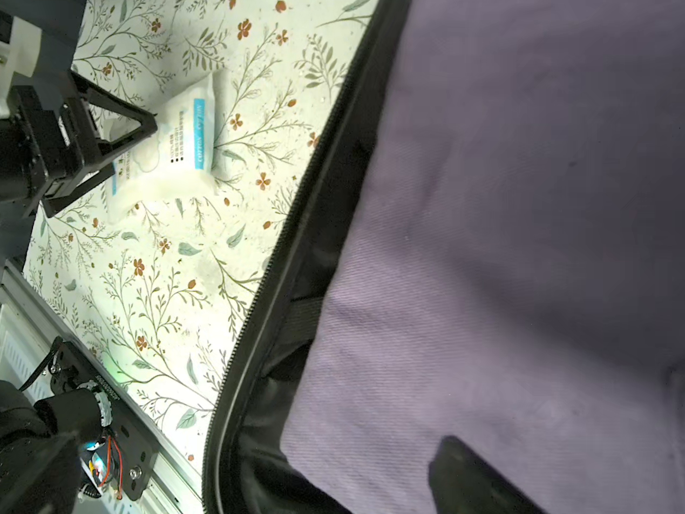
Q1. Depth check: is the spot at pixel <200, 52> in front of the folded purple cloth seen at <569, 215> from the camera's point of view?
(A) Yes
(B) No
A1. (B) No

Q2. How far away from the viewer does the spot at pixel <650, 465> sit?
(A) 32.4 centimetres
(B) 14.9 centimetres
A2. (B) 14.9 centimetres

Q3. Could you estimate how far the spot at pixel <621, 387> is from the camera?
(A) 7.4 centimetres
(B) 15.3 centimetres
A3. (B) 15.3 centimetres

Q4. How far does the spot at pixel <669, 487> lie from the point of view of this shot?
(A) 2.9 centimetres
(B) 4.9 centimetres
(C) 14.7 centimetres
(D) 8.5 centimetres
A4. (C) 14.7 centimetres

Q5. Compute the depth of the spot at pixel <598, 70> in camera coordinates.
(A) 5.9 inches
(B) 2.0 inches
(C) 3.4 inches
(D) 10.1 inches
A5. (A) 5.9 inches

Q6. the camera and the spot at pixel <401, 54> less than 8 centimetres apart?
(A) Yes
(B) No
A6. (B) No

